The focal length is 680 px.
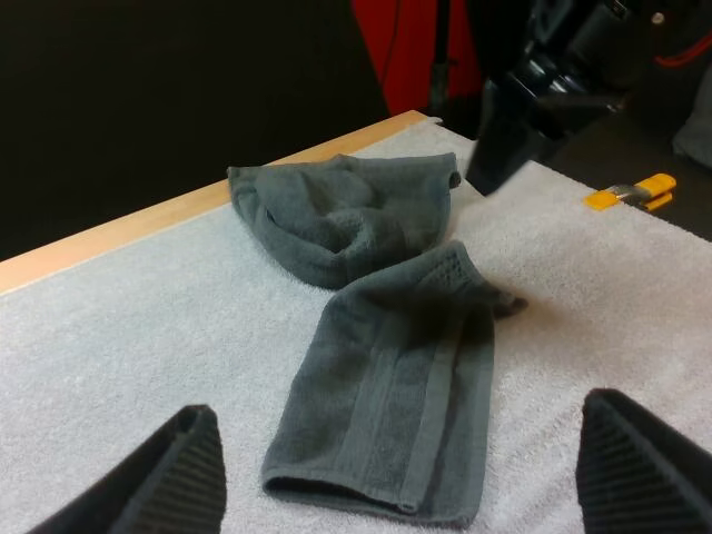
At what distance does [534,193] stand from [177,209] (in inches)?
16.02

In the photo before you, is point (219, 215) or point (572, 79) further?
point (219, 215)

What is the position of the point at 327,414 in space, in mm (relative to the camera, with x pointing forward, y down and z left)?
(522, 104, 34)

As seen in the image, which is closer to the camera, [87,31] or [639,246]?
[639,246]

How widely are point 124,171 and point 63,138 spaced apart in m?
0.115

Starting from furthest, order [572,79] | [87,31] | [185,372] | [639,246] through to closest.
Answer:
[87,31]
[639,246]
[185,372]
[572,79]

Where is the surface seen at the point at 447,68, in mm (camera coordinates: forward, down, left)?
(1298, -402, -145)

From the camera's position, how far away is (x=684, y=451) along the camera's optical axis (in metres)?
0.080

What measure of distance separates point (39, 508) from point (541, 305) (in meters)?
0.435

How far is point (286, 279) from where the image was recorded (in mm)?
656

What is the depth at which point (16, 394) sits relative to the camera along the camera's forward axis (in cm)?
54.2

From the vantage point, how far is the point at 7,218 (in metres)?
0.991

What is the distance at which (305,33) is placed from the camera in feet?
4.213

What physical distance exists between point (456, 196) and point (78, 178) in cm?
61.2

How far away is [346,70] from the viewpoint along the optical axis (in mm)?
1411

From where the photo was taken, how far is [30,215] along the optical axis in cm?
101.3

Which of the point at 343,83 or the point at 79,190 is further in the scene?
the point at 343,83

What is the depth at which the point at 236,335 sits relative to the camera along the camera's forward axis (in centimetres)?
59.5

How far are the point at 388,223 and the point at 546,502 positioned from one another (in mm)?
271

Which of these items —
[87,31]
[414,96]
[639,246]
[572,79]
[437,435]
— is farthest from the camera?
[414,96]

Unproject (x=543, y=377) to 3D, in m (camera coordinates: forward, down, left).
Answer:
(0.555, 0.080, -0.140)

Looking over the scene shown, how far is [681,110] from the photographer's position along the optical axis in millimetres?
1263

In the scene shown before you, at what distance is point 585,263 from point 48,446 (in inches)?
19.79
